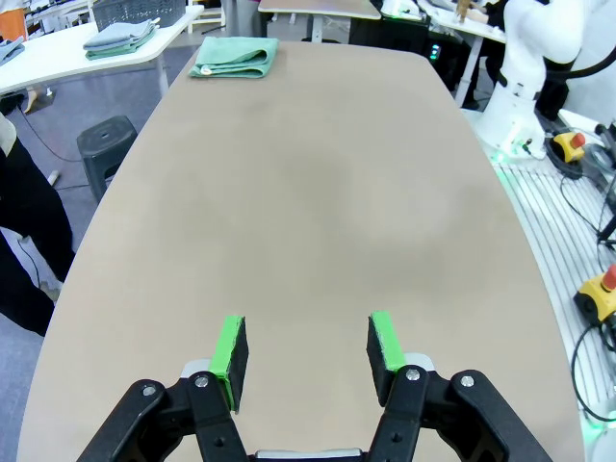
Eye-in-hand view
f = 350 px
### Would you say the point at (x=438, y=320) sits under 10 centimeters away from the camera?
no

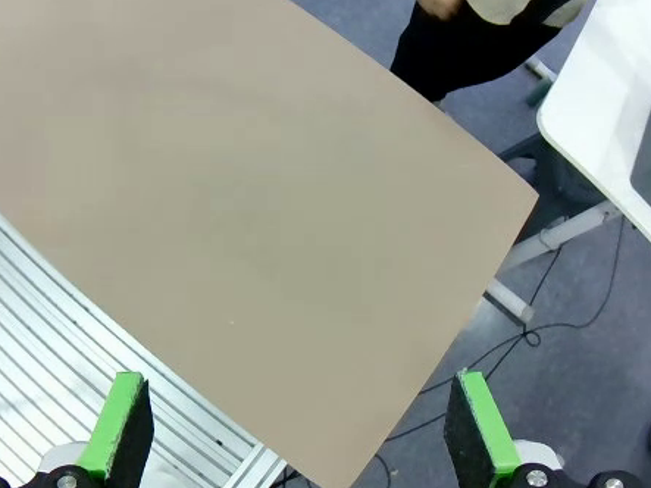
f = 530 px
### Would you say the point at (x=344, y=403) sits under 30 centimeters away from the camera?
no

